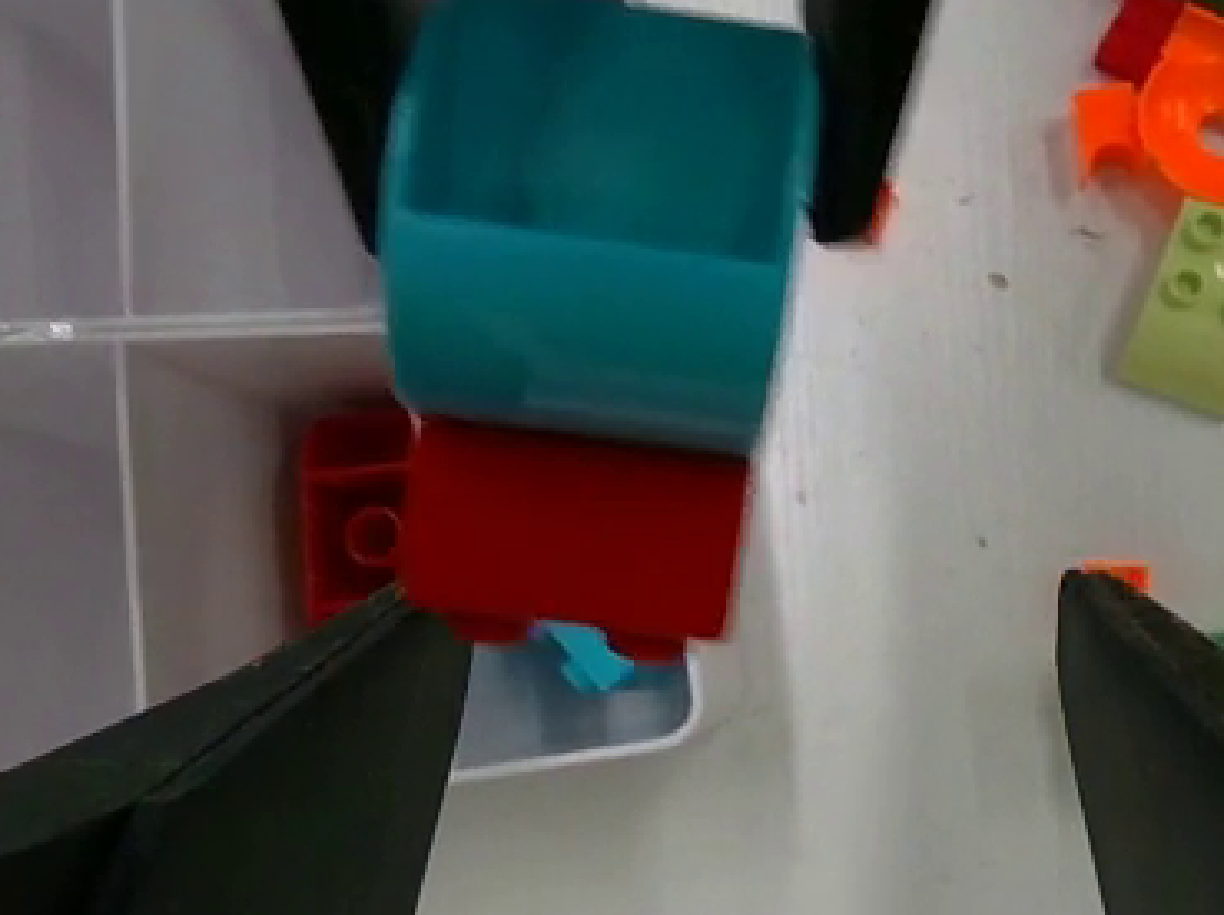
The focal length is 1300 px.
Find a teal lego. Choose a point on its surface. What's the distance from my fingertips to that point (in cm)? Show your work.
Where the fingertips would meet: at (751, 600), depth: about 14.9 cm
Teal lego: at (598, 177), depth: about 10.3 cm
Forward = object depth - fingertip depth = 10.3 - 14.9 = -4.6 cm
Right of the fingertips: about -1.0 cm
Down from the fingertips: about -3.9 cm
Distance = sqrt(forward^2 + right^2 + down^2) = sqrt((-4.6)^2 + (-1.0)^2 + (-3.9)^2) = 6.1 cm
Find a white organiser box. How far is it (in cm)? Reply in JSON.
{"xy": [21, 207], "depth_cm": 28.9}
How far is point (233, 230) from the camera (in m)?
0.297
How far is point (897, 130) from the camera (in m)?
0.109
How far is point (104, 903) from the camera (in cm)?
7.7
